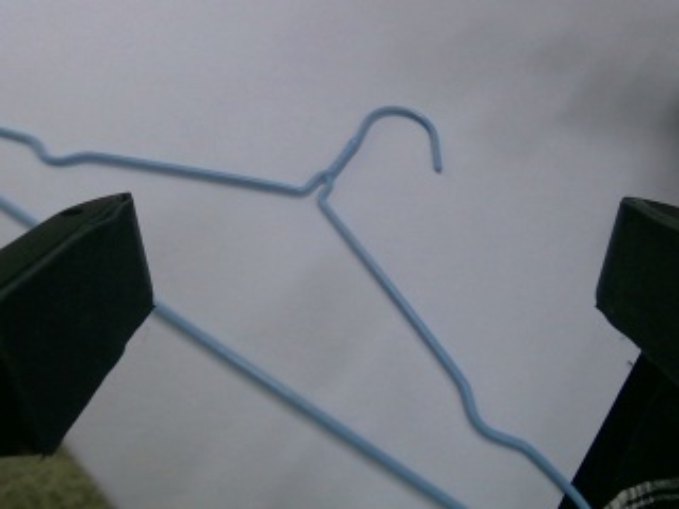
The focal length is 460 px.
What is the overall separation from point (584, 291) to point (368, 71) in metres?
0.206

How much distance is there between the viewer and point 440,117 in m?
0.311

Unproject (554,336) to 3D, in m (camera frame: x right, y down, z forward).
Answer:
(0.110, 0.042, 0.233)

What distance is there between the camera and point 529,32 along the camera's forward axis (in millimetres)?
370

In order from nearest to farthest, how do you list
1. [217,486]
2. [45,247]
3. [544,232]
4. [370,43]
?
[45,247] < [217,486] < [544,232] < [370,43]

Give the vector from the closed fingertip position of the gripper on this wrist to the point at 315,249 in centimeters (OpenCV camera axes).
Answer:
(-2.0, 0.2, 14.1)

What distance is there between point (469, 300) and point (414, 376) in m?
0.053

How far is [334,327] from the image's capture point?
22.6 cm

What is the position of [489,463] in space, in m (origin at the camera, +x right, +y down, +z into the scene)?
(0.065, 0.091, 0.198)

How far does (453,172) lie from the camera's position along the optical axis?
0.285 m

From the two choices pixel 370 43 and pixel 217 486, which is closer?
pixel 217 486

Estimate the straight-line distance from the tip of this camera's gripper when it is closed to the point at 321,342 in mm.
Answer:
124

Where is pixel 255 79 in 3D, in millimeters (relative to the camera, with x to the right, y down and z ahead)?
(-57, -120, 315)

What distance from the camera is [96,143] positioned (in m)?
0.274

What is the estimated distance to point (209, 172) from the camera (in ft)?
0.878

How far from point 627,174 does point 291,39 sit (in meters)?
0.252

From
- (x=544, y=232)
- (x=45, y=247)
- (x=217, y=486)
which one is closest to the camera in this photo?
(x=45, y=247)

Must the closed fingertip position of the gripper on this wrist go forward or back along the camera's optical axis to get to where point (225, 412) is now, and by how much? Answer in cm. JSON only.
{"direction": "forward", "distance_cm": 9.3}

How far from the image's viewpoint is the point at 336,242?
0.826ft

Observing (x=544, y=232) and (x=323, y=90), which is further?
(x=323, y=90)

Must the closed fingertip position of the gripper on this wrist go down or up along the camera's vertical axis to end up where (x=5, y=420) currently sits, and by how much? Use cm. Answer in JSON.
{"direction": "down", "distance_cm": 2.6}

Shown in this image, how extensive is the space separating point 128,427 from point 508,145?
10.65 inches

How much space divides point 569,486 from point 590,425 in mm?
31

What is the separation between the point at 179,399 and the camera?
0.202 m

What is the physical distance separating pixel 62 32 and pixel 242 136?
0.161 m

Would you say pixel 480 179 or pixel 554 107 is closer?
pixel 480 179

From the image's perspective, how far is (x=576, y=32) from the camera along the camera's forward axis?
1.232 feet
